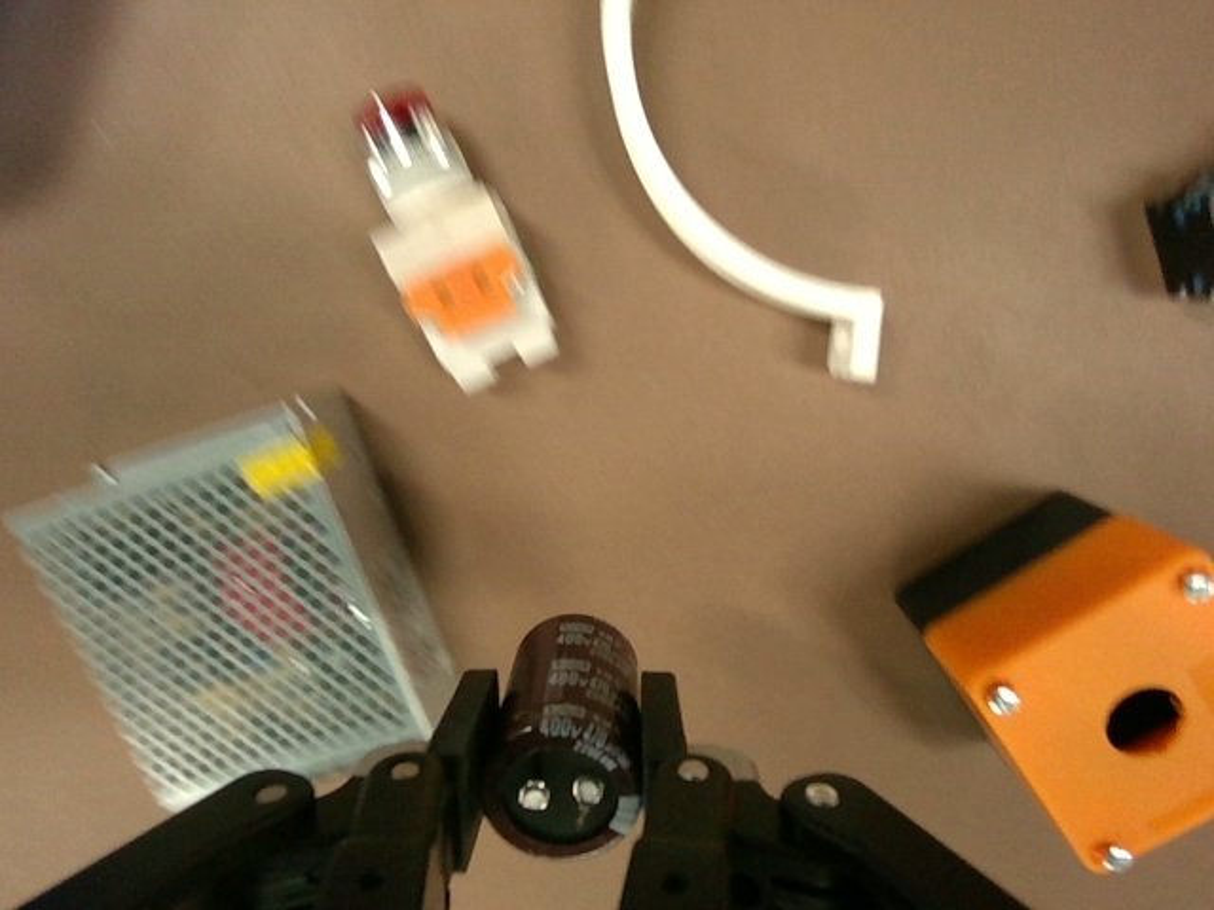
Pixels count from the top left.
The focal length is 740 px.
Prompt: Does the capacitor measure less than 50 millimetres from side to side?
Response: yes

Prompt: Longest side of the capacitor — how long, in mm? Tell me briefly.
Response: It's 47 millimetres long.

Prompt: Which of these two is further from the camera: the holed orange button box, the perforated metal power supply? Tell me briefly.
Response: The perforated metal power supply is further away.

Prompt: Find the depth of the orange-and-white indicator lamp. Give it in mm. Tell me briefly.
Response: About 208 millimetres from the camera.

